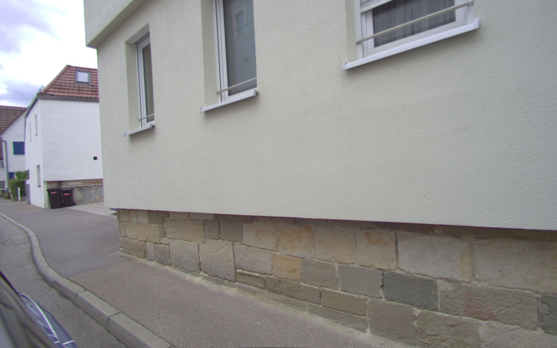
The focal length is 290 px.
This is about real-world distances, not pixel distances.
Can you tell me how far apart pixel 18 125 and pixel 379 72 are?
38.7m

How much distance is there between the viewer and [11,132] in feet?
96.0

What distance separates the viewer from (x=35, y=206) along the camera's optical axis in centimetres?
1750

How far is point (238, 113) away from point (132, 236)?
54.5 feet

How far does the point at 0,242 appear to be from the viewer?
7.67 metres

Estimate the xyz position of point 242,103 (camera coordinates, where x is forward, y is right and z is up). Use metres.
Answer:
(2.97, -0.33, 0.70)

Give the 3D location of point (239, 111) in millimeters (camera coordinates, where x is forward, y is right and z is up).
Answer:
(2999, -361, 623)

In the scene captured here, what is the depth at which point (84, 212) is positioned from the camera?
40.7 feet

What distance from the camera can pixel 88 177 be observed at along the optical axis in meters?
15.9

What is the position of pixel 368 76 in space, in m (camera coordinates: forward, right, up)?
(2.14, 0.70, 0.69)

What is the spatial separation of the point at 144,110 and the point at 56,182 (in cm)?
1417

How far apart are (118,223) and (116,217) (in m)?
1.51

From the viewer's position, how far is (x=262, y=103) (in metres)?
2.79

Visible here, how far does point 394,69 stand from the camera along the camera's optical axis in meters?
2.02

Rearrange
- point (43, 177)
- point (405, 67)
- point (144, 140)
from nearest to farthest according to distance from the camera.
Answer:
point (405, 67) → point (144, 140) → point (43, 177)

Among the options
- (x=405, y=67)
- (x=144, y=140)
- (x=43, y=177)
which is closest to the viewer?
(x=405, y=67)

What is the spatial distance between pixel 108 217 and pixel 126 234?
7294mm

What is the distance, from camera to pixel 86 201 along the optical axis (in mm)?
15722

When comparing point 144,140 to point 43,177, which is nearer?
point 144,140

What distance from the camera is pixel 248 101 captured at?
2.91 meters

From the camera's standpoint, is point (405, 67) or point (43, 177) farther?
point (43, 177)

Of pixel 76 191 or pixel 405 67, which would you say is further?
pixel 76 191

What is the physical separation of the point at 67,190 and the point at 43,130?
3271 mm
